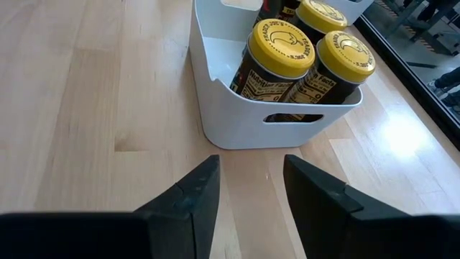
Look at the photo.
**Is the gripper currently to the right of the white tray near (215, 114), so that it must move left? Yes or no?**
Yes.

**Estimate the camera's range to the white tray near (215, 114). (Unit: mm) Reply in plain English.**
It's about 198 millimeters away.

